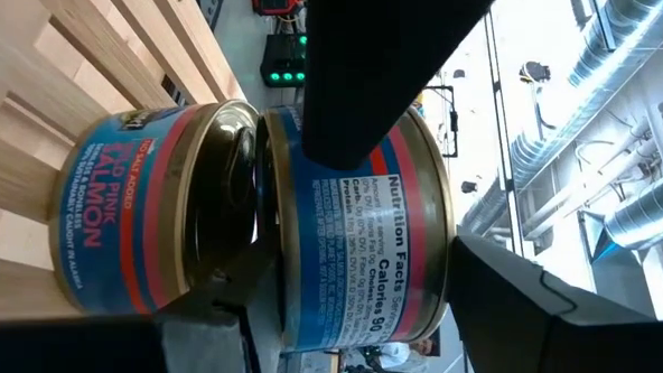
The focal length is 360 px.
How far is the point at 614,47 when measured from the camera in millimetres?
2681

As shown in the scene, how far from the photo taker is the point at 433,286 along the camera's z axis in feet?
0.313

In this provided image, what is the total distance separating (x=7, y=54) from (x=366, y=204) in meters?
0.098

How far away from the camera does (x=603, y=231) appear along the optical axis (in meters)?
2.651

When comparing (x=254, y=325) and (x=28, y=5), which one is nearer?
(x=254, y=325)

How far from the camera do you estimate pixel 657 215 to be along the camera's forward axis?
2.139 metres

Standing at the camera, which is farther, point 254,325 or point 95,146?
point 95,146

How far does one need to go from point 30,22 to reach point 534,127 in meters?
4.244

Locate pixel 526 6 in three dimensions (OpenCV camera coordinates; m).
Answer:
(2.030, -1.875, 3.772)

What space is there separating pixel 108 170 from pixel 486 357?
10.8 centimetres

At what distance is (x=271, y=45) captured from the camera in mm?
3306

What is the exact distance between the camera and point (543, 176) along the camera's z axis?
12.896ft

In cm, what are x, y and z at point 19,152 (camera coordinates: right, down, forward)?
(-8.2, -0.9, 9.3)

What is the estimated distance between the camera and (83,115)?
11.3 cm

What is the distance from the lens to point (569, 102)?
10.870ft

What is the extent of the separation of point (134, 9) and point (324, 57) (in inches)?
4.40

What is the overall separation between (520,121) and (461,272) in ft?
14.255

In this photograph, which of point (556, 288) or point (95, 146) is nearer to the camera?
point (556, 288)

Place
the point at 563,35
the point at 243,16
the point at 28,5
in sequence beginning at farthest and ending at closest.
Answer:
the point at 563,35 → the point at 243,16 → the point at 28,5

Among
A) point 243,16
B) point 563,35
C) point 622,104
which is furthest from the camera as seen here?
point 563,35

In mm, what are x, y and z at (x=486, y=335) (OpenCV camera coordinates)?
(33, 32, 78)

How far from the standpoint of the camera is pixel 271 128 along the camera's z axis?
0.096m

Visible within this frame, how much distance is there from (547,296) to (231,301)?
0.055 m
